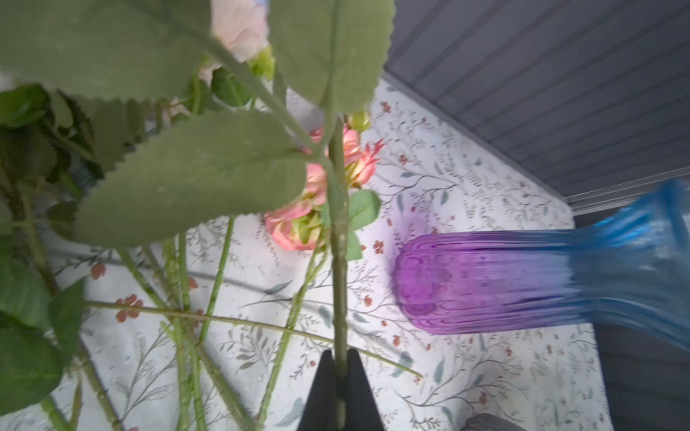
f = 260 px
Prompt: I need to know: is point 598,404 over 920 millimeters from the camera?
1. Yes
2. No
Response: 2.

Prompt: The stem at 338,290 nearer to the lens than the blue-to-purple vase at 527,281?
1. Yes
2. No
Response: 1.

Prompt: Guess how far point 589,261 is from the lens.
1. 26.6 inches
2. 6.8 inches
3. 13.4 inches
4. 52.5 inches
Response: 2.

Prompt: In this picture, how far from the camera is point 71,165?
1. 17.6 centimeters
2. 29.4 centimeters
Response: 1.

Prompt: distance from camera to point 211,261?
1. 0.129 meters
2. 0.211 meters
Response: 2.

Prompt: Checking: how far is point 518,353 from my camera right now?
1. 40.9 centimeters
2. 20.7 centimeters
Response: 1.

